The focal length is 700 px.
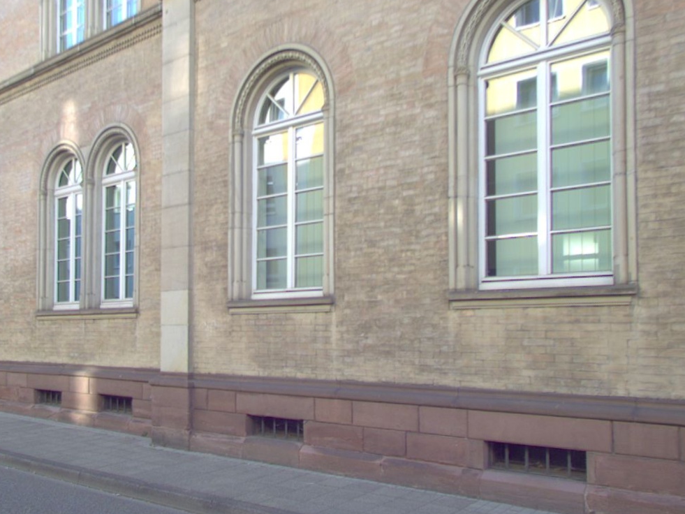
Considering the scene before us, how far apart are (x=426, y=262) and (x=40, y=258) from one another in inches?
292

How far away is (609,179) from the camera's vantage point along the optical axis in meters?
6.64

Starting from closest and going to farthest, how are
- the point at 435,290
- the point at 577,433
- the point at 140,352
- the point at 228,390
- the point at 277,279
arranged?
the point at 577,433, the point at 435,290, the point at 228,390, the point at 277,279, the point at 140,352

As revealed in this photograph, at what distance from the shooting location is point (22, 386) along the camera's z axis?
1120cm

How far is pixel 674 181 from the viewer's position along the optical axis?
584cm

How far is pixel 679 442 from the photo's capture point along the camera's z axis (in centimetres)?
552

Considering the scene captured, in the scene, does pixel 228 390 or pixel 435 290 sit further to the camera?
pixel 228 390

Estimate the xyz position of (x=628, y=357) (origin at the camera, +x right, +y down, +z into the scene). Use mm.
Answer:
(2196, 773, 5850)

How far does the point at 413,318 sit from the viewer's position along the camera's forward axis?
6.91m

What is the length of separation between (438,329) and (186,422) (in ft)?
11.4

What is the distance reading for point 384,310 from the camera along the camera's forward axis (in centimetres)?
710

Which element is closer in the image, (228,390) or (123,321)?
(228,390)

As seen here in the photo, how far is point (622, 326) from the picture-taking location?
19.3 feet

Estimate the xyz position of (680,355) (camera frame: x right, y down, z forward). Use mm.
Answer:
(2470, 729, 5632)

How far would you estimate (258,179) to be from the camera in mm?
8557

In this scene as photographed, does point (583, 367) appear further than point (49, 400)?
No

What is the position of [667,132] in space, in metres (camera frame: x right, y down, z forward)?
(2.43, -0.91, 5.89)

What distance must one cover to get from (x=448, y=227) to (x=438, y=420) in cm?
175

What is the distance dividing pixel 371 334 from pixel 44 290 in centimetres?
681

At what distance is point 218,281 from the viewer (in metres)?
8.46

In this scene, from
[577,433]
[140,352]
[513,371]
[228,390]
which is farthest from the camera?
[140,352]

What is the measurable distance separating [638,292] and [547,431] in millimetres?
1284

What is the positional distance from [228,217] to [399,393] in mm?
3029
